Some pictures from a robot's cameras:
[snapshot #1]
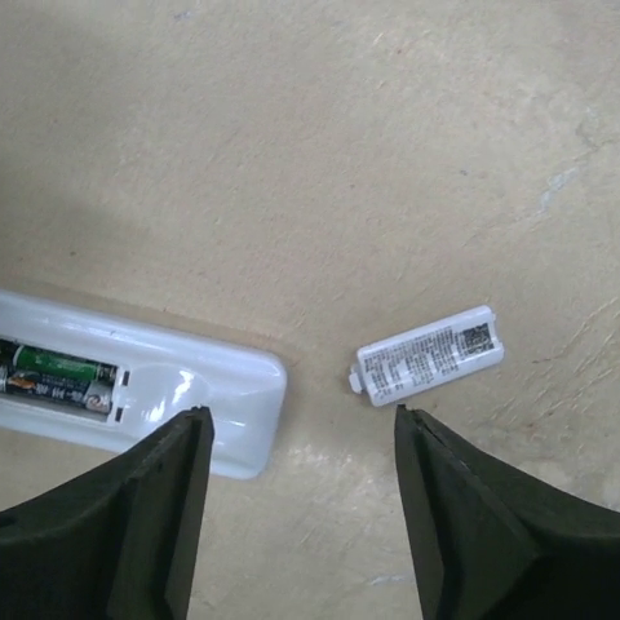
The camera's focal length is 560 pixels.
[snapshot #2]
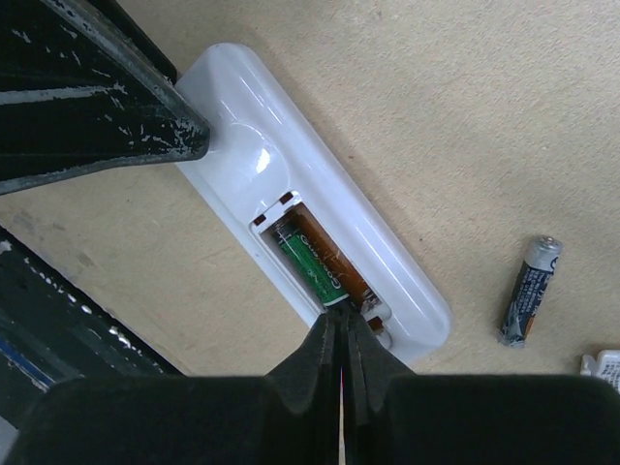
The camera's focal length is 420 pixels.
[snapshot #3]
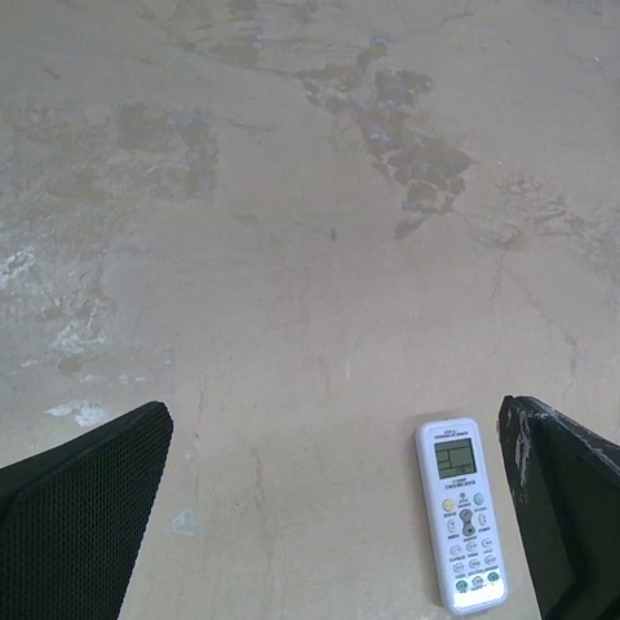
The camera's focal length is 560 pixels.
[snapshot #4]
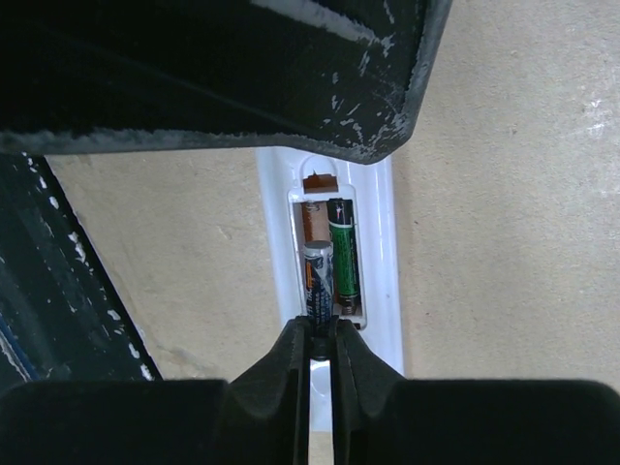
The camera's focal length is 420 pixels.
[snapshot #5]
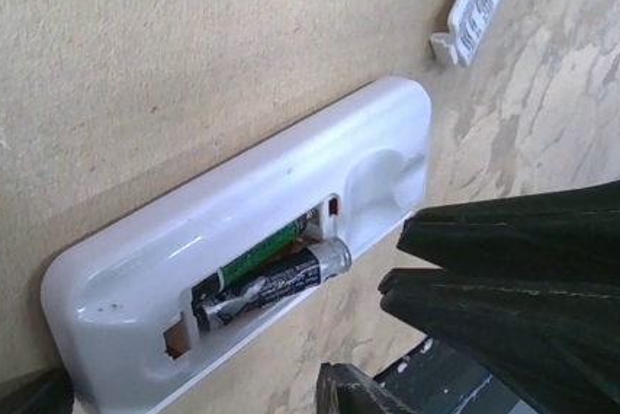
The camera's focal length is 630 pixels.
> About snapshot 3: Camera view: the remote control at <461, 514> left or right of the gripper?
Right
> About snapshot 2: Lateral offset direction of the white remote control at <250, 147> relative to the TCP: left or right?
Left
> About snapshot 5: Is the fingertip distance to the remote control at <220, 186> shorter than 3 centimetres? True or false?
False
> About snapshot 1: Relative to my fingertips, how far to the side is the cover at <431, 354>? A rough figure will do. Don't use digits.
Right five centimetres
